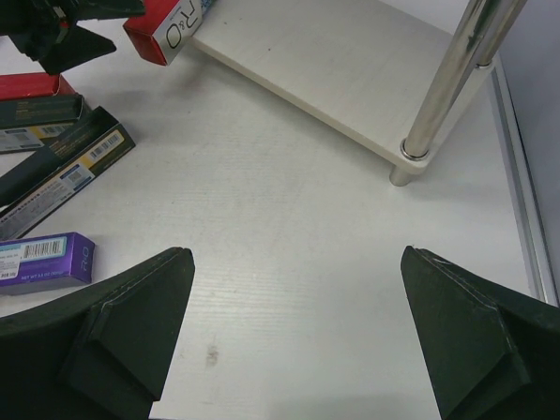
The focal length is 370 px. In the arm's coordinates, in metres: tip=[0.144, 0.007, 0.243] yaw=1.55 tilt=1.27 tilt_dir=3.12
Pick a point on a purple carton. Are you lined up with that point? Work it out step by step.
Purple carton: pixel (52, 262)
Going straight down, the gripper lands at: (293, 312)
Gap right in the image: about -0.241 m
Gap up in the image: about 0.043 m
Image right, in the arm's axes = (cos(yaw), sin(yaw)) = (cos(1.55), sin(1.55)) = (0.021, 1.000)
Image up, in the arm's axes = (-sin(yaw), cos(yaw)) = (-1.000, 0.021)
Move = gap right * image right + gap up * image up = -0.241 * (0.021, 1.000) + 0.043 * (-1.000, 0.021) = (-0.048, -0.240) m
Target = tip + move = (0.144, 0.007) + (-0.048, -0.240) = (0.096, -0.233) m
Distance to move = sqrt((-0.048)^2 + (-0.240)^2) = 0.245 m
Lined up (within 0.02 m)? 0.245 >= 0.02, so no
